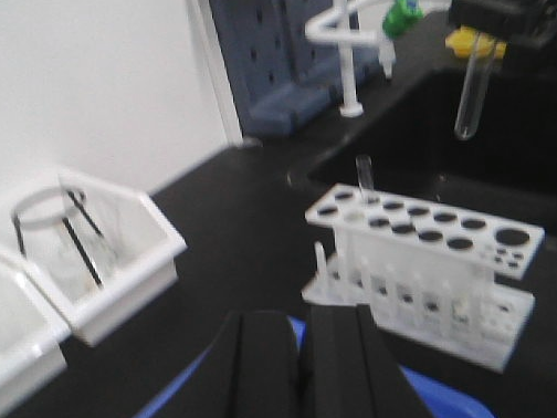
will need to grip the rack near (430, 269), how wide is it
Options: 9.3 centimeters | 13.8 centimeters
13.8 centimeters

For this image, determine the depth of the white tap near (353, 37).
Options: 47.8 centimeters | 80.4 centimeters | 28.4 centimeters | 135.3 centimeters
80.4 centimeters

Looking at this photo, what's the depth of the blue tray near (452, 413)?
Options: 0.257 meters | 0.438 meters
0.438 meters

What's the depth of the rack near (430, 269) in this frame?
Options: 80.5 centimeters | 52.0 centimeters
52.0 centimeters

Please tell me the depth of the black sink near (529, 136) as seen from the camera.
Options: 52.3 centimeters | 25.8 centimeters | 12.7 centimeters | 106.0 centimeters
106.0 centimeters

